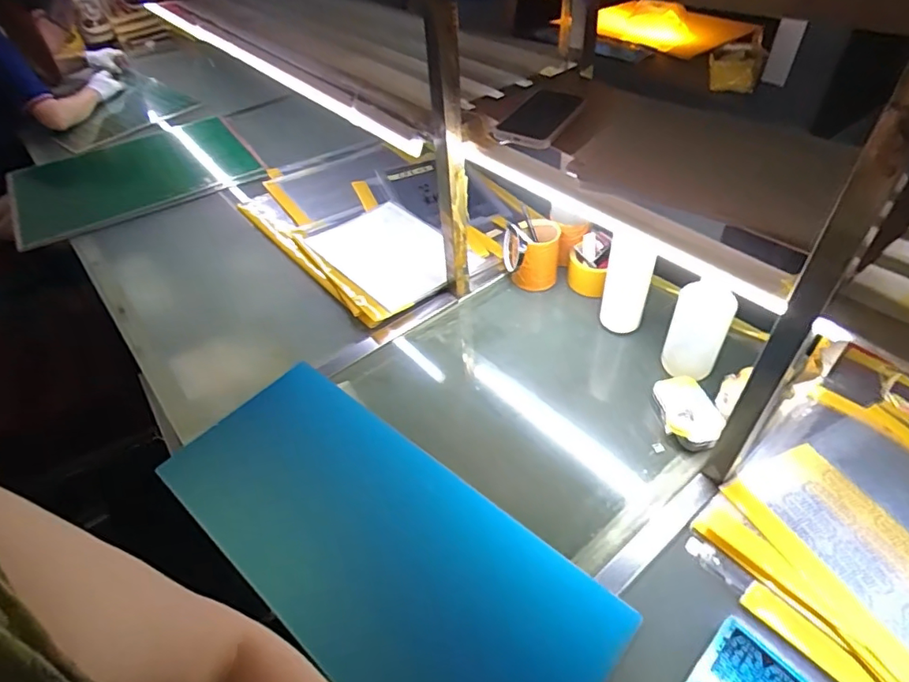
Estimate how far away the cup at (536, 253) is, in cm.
97.7
